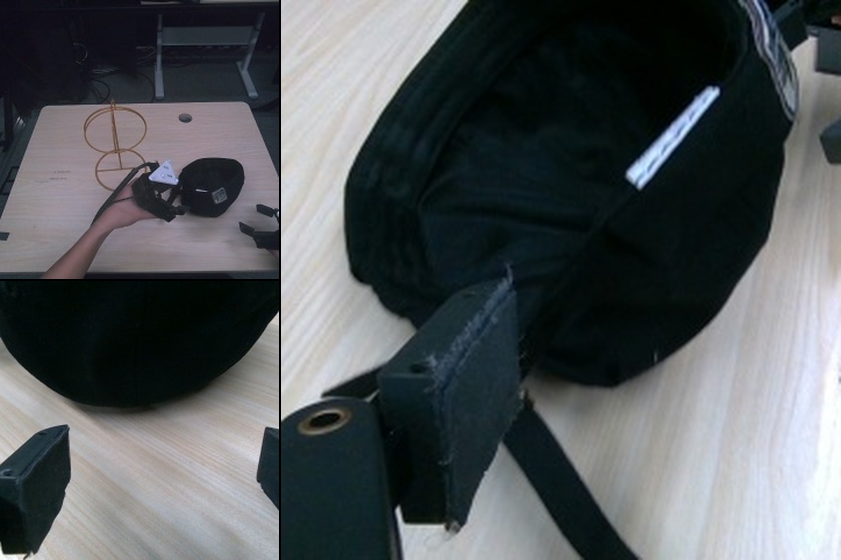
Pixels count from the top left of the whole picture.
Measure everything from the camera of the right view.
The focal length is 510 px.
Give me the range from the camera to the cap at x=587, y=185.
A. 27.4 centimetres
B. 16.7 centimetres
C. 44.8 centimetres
A.
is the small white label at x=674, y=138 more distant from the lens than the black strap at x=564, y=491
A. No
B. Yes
A.
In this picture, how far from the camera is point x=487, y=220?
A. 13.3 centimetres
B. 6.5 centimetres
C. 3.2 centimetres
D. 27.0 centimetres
D.
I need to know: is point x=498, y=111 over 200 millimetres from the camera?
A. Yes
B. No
A.
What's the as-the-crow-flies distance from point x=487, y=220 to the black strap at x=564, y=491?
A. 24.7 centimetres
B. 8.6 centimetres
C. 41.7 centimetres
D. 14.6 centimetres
D.
